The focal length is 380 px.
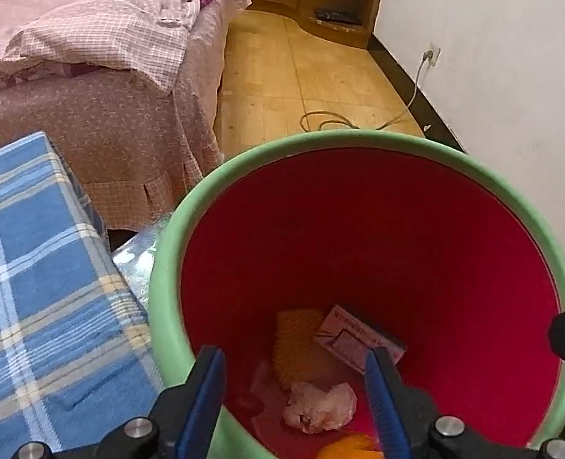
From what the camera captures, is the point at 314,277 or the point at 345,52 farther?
the point at 345,52

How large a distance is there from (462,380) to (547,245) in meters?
0.134

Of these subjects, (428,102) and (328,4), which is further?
(328,4)

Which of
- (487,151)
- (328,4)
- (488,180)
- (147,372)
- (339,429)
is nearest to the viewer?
(147,372)

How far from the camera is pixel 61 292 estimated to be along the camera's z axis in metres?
0.179

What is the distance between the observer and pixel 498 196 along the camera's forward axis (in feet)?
0.761

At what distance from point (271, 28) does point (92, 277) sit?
8.002ft

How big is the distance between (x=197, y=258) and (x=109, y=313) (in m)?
0.054

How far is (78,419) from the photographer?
135 millimetres

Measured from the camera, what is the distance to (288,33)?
218.2 centimetres

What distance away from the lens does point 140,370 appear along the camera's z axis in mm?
155

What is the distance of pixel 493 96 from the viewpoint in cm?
100.5

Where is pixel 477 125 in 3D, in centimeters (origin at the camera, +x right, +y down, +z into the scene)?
(63.1, -35.1, 109.2)

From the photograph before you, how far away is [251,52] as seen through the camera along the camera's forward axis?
74.28 inches

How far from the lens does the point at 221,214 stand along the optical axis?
8.44 inches

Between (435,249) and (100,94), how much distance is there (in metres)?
0.590

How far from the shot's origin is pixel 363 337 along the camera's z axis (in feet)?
1.241

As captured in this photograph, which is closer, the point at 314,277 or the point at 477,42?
the point at 314,277

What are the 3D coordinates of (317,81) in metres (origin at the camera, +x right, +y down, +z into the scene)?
(0.160, -0.697, 1.686)

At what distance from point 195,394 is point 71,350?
0.108 metres

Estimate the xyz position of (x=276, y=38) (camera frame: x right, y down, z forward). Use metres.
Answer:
(-0.049, -1.156, 2.091)

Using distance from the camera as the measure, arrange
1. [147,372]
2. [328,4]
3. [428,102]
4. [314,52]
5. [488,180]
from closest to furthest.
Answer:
1. [147,372]
2. [488,180]
3. [428,102]
4. [314,52]
5. [328,4]

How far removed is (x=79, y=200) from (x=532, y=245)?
30.7cm
